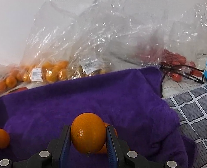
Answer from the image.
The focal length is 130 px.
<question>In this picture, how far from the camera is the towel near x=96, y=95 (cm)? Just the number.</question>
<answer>25.8</answer>
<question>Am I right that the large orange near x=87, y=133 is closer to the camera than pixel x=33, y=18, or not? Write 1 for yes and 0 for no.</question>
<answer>1</answer>
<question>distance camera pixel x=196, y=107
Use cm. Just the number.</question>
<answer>19.2</answer>
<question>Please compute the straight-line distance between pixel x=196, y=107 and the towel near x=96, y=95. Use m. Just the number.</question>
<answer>0.192</answer>
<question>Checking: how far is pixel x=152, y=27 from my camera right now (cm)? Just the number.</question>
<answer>22.7</answer>
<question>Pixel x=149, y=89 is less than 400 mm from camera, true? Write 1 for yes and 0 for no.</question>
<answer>1</answer>
